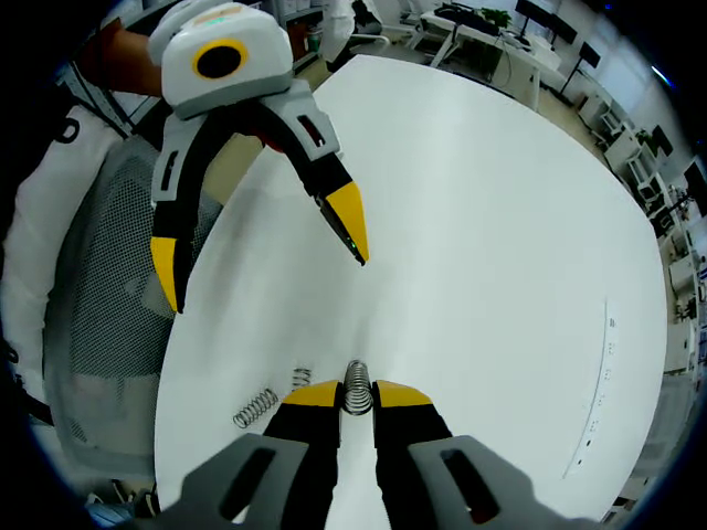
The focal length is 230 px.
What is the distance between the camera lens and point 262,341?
199mm

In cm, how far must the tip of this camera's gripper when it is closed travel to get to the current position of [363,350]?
7.3

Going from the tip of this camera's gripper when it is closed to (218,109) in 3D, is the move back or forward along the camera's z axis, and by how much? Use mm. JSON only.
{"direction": "back", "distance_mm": 27}

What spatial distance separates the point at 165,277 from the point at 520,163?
449 millimetres

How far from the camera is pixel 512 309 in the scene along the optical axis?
20.8cm

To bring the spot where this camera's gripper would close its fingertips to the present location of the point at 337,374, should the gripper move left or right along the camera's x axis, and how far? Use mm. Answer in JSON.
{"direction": "left", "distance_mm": 22}

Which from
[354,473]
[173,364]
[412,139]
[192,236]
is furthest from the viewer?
[412,139]

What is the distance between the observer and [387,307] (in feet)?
0.688

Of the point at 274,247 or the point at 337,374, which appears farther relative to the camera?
the point at 274,247

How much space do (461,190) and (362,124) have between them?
16.8 cm

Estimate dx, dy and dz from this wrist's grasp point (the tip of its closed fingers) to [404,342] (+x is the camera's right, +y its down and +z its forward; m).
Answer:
(0.038, 0.001, 0.075)

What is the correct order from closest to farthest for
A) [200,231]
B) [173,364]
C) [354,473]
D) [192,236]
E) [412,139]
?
[192,236] < [354,473] < [173,364] < [200,231] < [412,139]

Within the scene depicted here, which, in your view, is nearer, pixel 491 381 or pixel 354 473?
pixel 354 473

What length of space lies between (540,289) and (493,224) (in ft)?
0.325

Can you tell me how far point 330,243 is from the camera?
0.228m

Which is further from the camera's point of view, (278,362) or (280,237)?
(280,237)

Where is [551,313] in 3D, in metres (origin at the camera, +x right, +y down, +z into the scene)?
(0.233, 0.048, 0.206)

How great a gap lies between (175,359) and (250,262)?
14.7 cm

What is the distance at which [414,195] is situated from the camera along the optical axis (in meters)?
0.247

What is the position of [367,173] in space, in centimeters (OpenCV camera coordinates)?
(1.1, -11.7, 25.5)

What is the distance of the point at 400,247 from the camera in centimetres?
22.7

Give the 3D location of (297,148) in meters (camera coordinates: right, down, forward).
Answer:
(-0.035, -0.073, 0.119)

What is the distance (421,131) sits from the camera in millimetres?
283

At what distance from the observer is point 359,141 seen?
0.273 metres

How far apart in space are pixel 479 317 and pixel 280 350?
195mm

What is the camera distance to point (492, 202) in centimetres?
24.8

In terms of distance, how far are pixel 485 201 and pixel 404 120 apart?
0.560 ft
